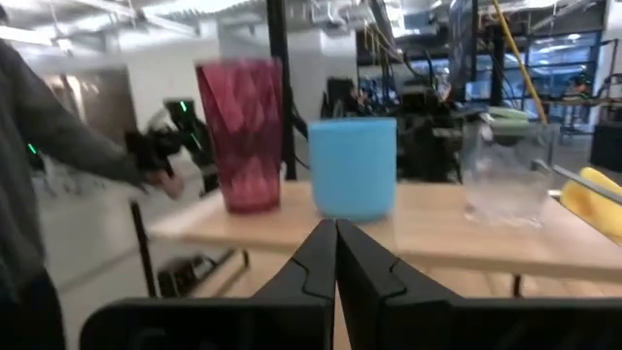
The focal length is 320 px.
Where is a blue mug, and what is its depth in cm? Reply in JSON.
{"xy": [353, 142], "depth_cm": 26.3}
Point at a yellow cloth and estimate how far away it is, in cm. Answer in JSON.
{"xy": [584, 202], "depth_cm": 52.8}
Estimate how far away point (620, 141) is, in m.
3.37
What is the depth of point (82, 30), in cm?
340.4
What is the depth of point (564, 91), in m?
3.90
